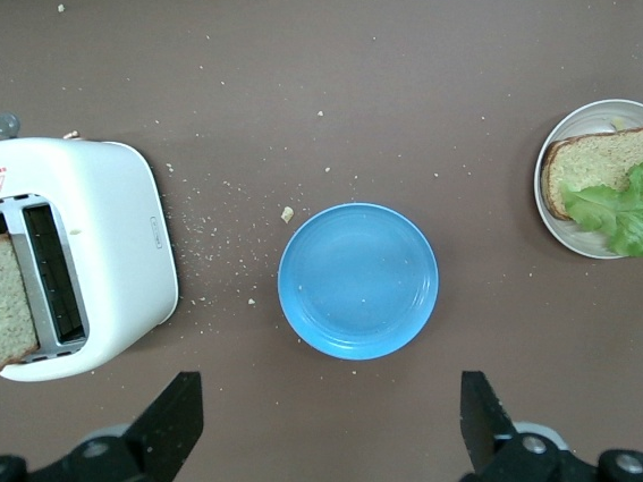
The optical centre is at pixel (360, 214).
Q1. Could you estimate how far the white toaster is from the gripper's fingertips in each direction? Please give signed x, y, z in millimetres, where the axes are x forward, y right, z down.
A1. [221, -239, -72]

